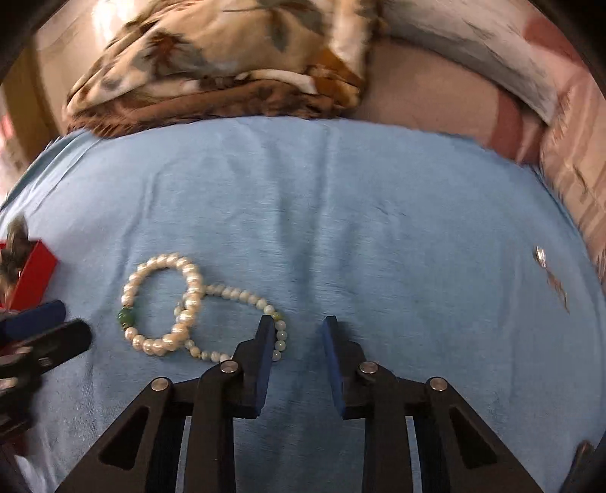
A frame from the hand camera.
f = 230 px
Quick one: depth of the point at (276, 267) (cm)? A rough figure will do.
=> Approximately 15 centimeters.
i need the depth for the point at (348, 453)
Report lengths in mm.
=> Maybe 86 millimeters.
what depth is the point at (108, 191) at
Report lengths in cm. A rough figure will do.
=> Looks like 20 centimeters.
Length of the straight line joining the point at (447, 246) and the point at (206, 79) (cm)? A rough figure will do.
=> ~38 centimeters
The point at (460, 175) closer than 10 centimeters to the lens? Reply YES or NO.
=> NO
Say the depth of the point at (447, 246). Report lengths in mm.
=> Maybe 155 millimeters.
